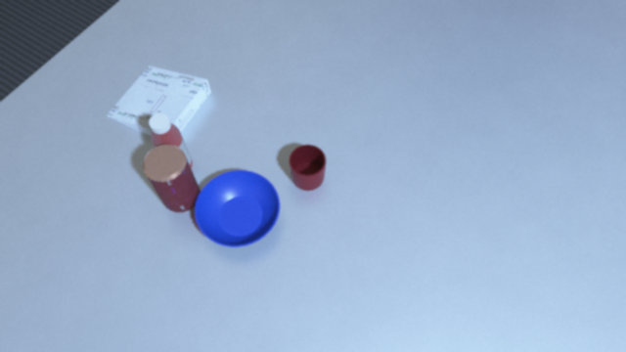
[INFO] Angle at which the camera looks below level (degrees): 61°
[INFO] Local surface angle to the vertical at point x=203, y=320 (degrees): 90°
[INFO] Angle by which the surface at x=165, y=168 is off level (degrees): 0°
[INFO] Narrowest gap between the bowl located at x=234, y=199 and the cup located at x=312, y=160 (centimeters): 3.8 cm
